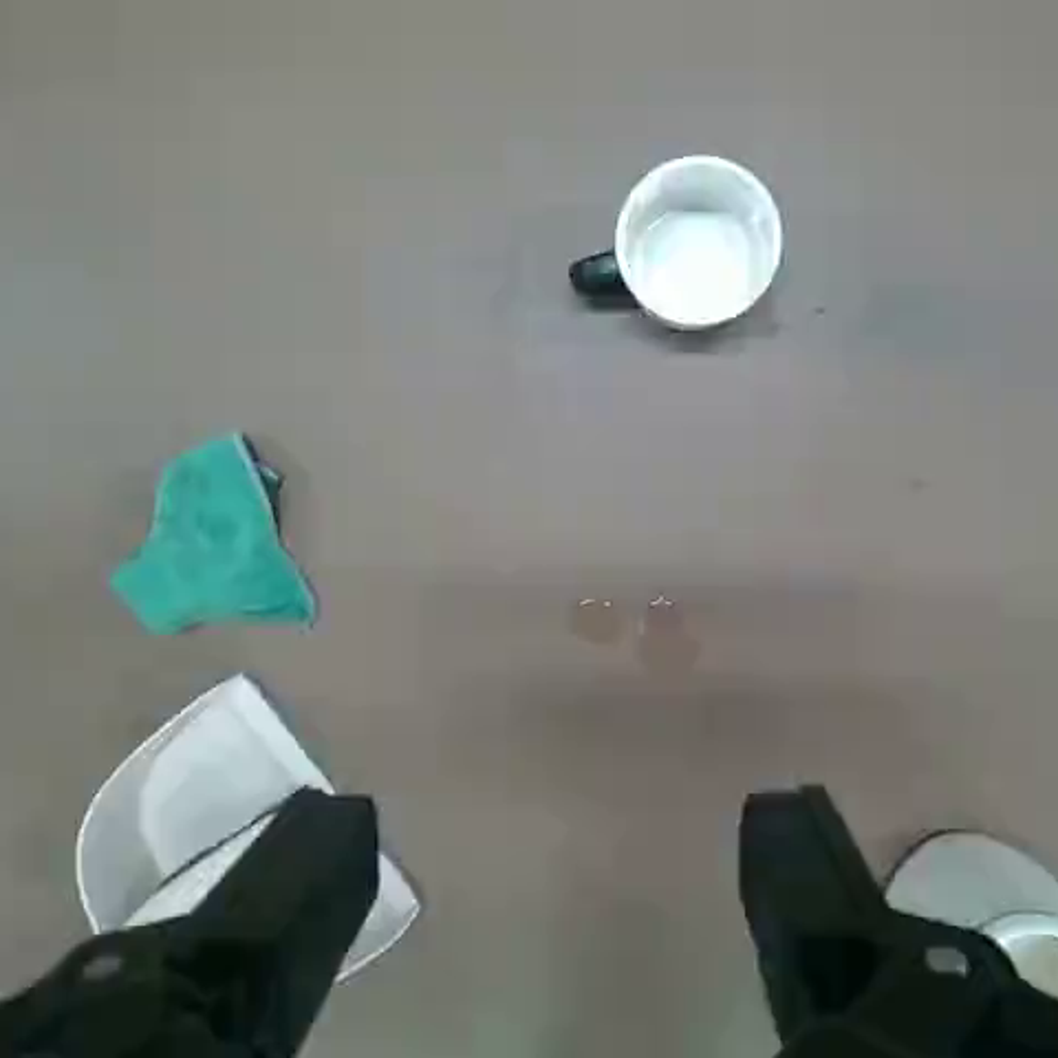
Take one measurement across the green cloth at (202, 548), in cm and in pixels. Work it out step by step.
True size ≈ 11.1 cm
Edges: (113, 576), (277, 525)
Apparent size = √((277 - 113)² + (576 - 525)²) = 172 px
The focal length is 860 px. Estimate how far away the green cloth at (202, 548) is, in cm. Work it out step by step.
Depth = focal length · true size / apparent size = 860 · 11.1 / 172 = 55.5 cm
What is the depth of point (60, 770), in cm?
63.8
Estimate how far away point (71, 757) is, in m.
0.636
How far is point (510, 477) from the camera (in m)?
0.598
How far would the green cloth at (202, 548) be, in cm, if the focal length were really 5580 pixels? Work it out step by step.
Depth = focal length · true size / apparent size = 5580 · 11.1 / 172 = 360.1 cm
